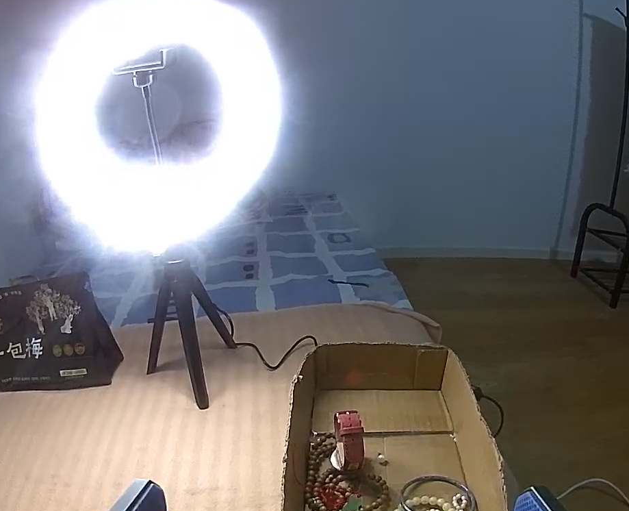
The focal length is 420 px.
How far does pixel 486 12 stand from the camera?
154.8 cm

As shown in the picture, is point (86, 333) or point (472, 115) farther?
point (472, 115)

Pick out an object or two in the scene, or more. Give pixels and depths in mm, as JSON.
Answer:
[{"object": "red watch", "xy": [349, 441], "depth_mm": 336}, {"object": "open cardboard box", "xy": [460, 404], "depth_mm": 407}]

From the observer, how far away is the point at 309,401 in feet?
1.470

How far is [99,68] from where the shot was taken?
0.389 m

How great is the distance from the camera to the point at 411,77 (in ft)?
5.398

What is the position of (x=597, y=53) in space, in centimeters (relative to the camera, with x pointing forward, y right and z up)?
(159.8, 135.0, 112.6)

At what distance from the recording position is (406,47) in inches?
62.97

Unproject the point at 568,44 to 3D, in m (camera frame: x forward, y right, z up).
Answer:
(1.592, 1.161, 1.110)

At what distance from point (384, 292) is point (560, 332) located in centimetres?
87.1

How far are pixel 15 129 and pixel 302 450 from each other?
4.117 ft

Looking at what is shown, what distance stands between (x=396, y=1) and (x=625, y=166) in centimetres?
118.5

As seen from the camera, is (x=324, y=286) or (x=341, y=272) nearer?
(x=324, y=286)

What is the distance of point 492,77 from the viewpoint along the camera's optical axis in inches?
65.22

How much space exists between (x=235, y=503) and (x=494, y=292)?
145.8 centimetres

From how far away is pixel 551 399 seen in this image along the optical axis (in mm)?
942

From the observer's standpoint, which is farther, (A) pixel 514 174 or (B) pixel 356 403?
(A) pixel 514 174

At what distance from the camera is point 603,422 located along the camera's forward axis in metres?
0.833
